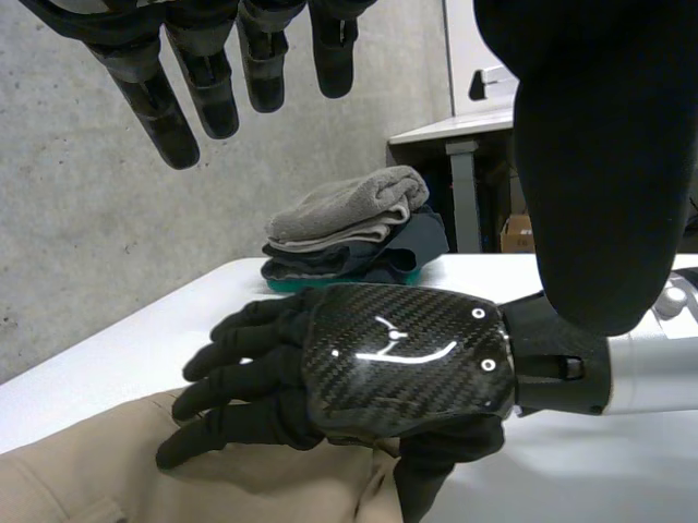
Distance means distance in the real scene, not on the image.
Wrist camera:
distance from the spot at [21, 21] to the spot at [534, 291] is roughly 77.6 cm
Taking depth into account, the spot at [257, 128] and the spot at [401, 203] are 58.8 cm apart.
The range from the camera to the spot at [534, 291] is 54.3 cm.
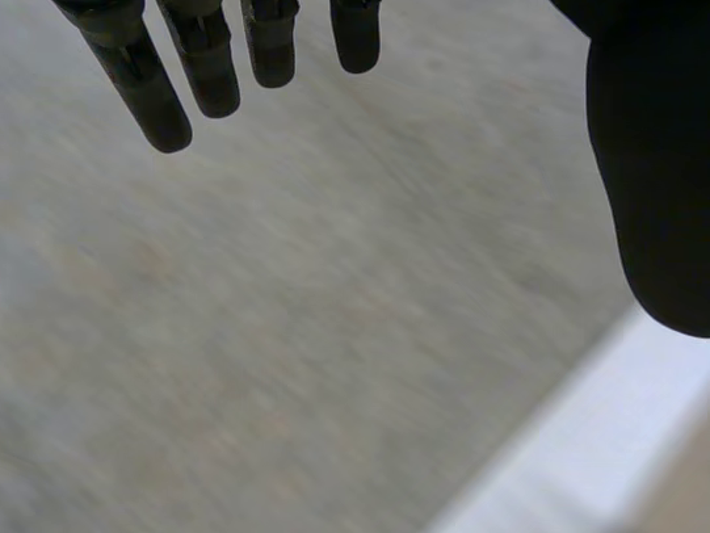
distance from the spot at [454, 512] to the spot at [121, 415] is roughly 35.4 cm
Taking depth into account, the spot at [337, 510] and the spot at [202, 323] are 23.7 cm apart.
The range from the camera to the spot at [226, 391] is 52.3 cm.
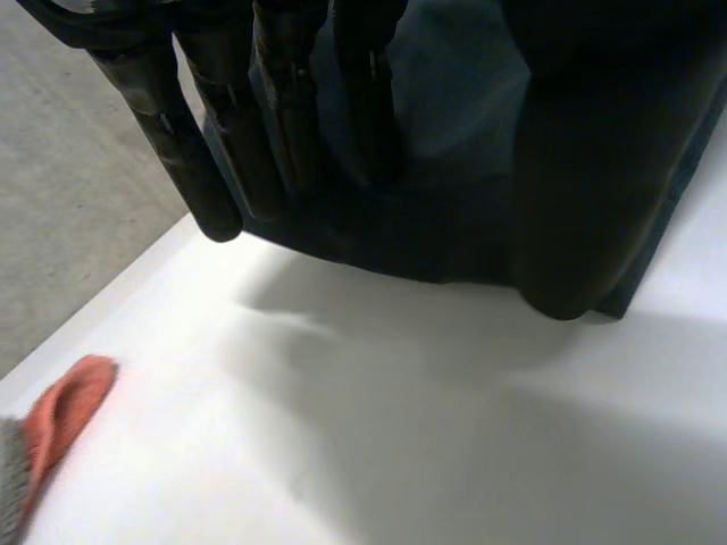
distance from the spot at [120, 227] to the spot at [516, 418] is roughly 57.0 cm
Taking depth into account, the spot at [53, 454] and the spot at [414, 517] are 20.6 cm apart.
The range from the camera to the spot at [120, 227] is 55.5 cm.
